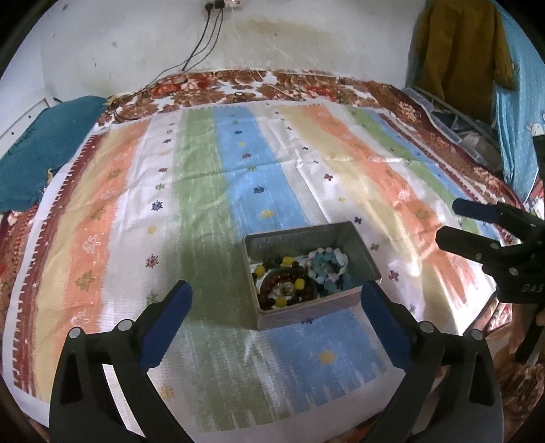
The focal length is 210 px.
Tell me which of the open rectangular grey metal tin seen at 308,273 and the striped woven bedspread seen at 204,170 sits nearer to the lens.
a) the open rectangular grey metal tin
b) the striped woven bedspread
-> a
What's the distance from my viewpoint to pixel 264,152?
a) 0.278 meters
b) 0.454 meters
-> b
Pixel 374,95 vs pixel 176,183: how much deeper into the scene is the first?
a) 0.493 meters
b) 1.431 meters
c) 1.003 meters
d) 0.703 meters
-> a
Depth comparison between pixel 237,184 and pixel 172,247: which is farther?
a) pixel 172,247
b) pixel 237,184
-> b
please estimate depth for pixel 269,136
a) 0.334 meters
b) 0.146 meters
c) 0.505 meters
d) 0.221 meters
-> c
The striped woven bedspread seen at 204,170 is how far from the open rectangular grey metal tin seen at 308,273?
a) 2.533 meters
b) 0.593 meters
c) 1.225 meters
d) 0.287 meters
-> d
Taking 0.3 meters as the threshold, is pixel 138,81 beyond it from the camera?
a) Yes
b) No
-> a
